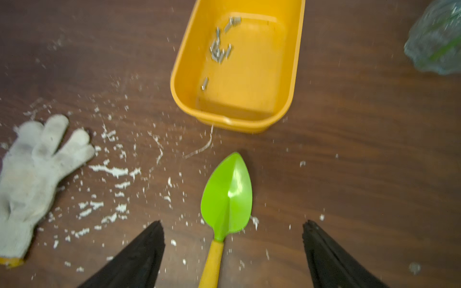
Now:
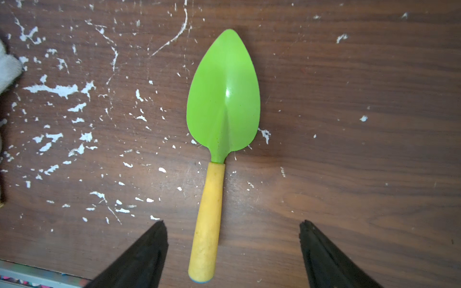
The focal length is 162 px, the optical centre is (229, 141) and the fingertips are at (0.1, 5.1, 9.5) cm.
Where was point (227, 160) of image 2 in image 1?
[225, 240]
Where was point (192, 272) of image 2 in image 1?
out of view
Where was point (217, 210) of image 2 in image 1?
[214, 284]
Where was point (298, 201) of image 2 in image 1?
[279, 283]
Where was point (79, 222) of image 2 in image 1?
out of view
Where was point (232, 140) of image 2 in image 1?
[231, 223]
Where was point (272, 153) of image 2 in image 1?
[259, 238]
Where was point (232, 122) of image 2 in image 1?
[232, 209]
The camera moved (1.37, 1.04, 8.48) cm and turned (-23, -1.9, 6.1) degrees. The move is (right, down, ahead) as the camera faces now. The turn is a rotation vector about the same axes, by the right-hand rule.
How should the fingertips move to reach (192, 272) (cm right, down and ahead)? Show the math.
In image 1: out of view, so can't triangulate
Depth ≈ 15.3 cm
Right of the camera ≈ -3.5 cm
Down from the camera ≈ 11.6 cm
From the fingertips = (right, down, depth) − fingertips = (-3.5, 11.6, 15.3) − (0.1, 5.1, 9.5) = (-3.6, 6.5, 5.8) cm
Between the fingers? no
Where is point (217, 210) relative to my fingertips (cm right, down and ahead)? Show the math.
In image 1: (214, 284)
Lens distortion: small, but non-square pixels can throw off triangulation
Depth ≈ 15.9 cm
Right of the camera ≈ -1.2 cm
Down from the camera ≈ 6.3 cm
From the fingertips = (right, down, depth) − fingertips = (-1.2, 6.3, 15.9) − (0.1, 5.1, 9.5) = (-1.3, 1.2, 6.4) cm
Between the fingers? no
